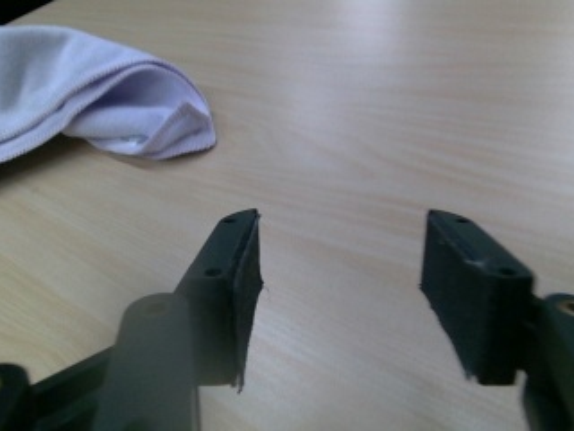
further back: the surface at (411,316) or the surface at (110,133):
The surface at (110,133).
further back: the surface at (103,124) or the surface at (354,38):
The surface at (354,38).
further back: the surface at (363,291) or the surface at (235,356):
The surface at (363,291).
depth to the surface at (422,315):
6 in.
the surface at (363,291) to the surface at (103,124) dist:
8 in.
